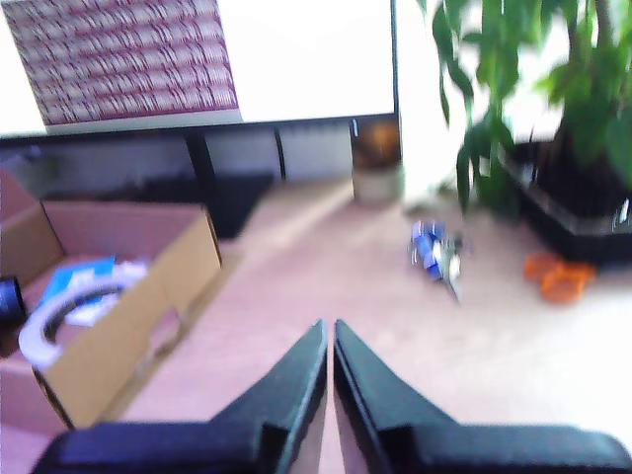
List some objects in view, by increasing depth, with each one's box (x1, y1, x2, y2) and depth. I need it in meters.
cardboard box: [0, 169, 221, 436], 0.313 m
white tape roll: [19, 274, 142, 370], 0.376 m
black plant tray: [500, 143, 632, 266], 0.379 m
orange scissors: [524, 253, 596, 303], 0.382 m
black cylindrical object: [0, 276, 27, 331], 0.413 m
green potted plant: [432, 0, 632, 262], 0.427 m
bunch of keys: [409, 221, 463, 302], 0.429 m
blue packet: [40, 256, 116, 304], 0.477 m
computer monitor: [0, 0, 395, 139], 0.482 m
small plant pot: [352, 120, 404, 205], 0.530 m

